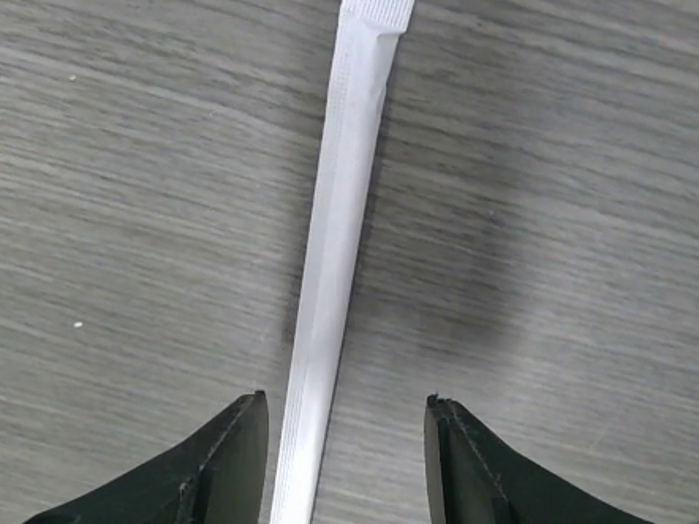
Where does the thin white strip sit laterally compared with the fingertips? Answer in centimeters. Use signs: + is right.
+0.6
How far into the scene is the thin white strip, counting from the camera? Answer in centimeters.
13.0
